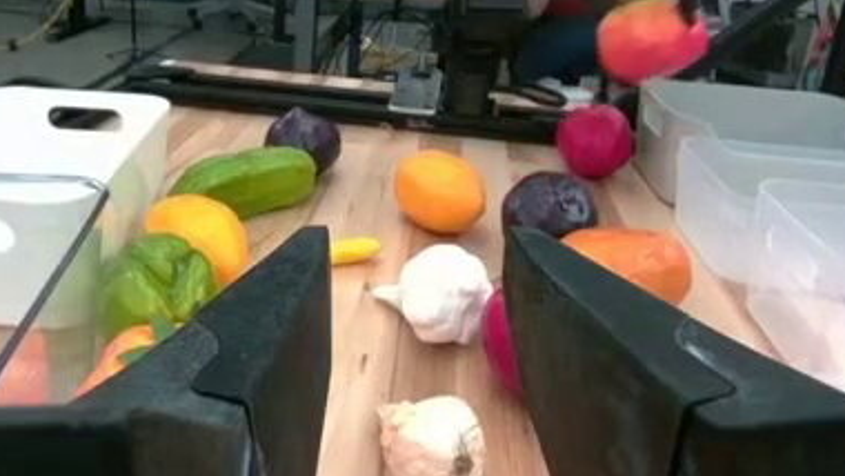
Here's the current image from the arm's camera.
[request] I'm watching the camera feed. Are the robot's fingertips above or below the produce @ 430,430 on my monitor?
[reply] above
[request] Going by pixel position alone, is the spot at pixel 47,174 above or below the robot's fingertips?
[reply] above
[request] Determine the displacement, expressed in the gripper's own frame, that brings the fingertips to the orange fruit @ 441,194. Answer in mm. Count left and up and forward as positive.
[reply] [-54, -160, 383]
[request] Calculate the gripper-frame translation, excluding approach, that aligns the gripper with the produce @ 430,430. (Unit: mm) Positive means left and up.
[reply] [-22, -159]
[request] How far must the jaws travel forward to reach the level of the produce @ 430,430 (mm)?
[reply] 142
